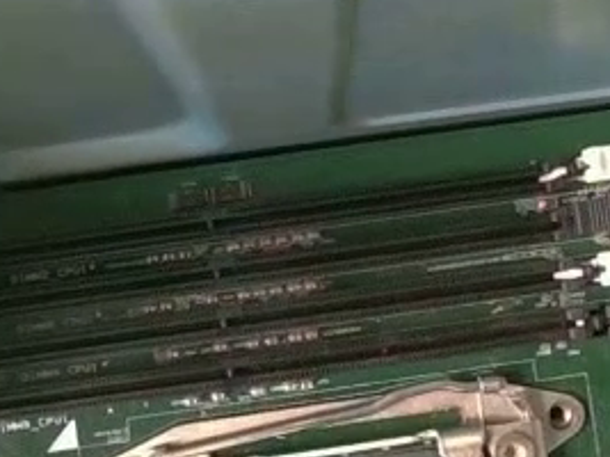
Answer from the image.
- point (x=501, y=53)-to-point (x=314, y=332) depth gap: 40mm
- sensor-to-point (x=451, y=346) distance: 187mm
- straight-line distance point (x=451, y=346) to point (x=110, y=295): 72mm
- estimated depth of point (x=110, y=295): 189mm
